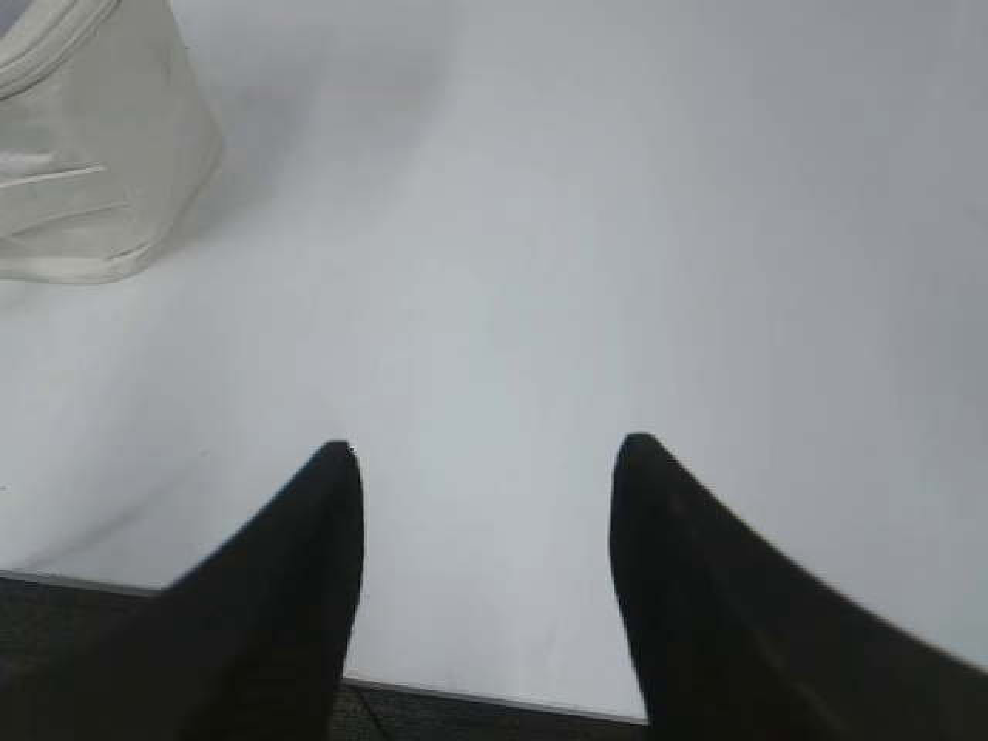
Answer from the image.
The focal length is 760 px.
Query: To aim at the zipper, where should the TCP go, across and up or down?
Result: left 17.5 cm; up 6.1 cm
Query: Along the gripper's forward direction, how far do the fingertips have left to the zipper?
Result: 24.1 cm
